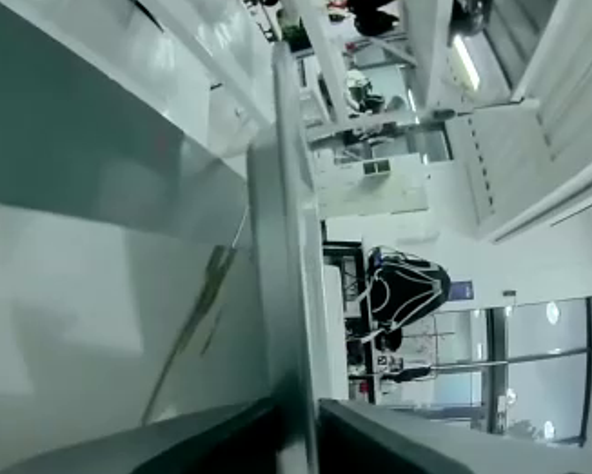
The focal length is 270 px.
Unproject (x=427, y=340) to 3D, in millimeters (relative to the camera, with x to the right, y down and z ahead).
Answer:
(1936, 1473, 3603)

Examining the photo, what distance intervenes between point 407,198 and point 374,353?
2934 millimetres

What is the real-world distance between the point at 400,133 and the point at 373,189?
51.03 inches

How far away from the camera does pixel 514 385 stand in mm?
3144

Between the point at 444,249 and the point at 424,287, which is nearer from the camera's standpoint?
the point at 424,287

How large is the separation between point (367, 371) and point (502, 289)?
3.327 meters

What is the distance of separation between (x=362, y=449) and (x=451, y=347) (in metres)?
4.452

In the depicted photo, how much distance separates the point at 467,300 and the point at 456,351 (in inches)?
30.87

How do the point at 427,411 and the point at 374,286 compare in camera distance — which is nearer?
the point at 374,286

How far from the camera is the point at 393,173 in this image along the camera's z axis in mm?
3874

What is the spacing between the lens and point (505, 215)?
9.402 ft

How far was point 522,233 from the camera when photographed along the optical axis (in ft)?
9.530

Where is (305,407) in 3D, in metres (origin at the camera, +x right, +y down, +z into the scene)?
(0.004, 0.059, 0.084)

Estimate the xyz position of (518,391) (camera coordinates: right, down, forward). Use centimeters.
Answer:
(342.7, 223.9, 310.3)

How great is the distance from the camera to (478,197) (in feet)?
12.306

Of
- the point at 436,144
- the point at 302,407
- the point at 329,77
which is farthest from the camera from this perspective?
the point at 436,144

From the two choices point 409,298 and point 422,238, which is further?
point 422,238

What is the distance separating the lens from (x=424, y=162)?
409.5 cm

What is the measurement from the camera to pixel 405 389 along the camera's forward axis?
3.620m

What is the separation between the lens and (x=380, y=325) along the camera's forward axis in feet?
4.230

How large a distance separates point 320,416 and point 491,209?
450.6cm

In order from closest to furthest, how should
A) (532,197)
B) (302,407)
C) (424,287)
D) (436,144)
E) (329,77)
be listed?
(302,407), (329,77), (424,287), (532,197), (436,144)

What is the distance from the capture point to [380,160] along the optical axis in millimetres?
3962
